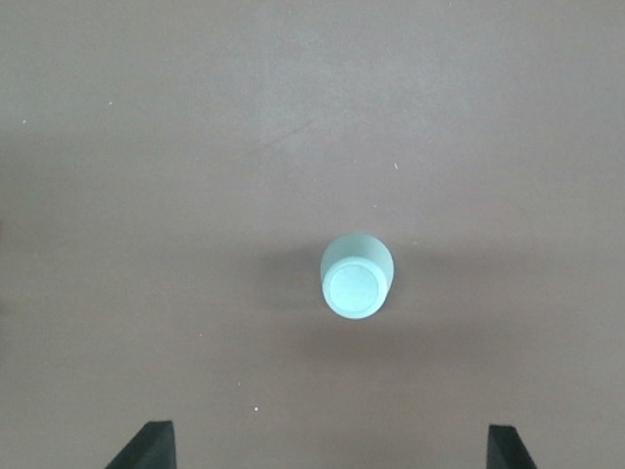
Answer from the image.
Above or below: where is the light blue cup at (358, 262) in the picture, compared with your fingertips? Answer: In the picture, the light blue cup at (358, 262) is above the fingertips.
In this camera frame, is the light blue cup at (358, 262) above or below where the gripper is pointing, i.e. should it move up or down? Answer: It's up.
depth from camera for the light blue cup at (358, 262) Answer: Its depth is about 18.0 in.
